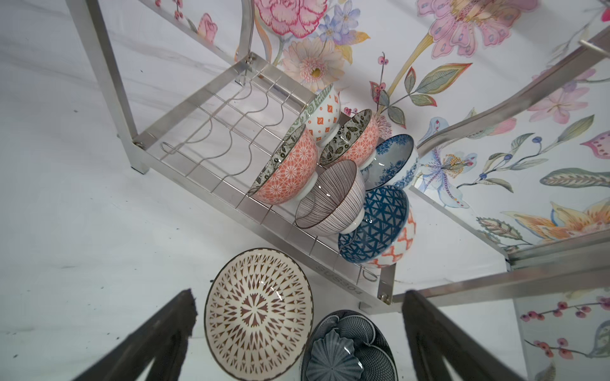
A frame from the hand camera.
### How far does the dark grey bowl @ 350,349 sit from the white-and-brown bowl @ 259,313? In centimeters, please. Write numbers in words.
twelve centimetres

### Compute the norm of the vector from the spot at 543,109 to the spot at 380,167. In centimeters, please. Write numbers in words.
twenty-seven centimetres

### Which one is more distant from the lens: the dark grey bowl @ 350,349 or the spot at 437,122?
the spot at 437,122

